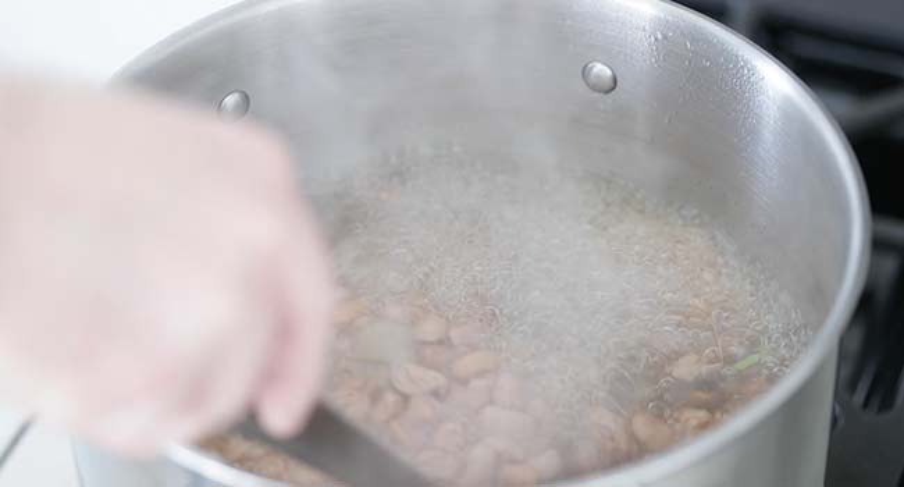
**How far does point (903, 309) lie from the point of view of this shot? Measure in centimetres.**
56.5 centimetres

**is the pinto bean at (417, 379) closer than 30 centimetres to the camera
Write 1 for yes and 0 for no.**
0

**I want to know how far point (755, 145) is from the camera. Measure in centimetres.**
53.5 centimetres

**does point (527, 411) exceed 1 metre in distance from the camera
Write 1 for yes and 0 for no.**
0

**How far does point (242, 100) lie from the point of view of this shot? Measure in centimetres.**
56.1 centimetres

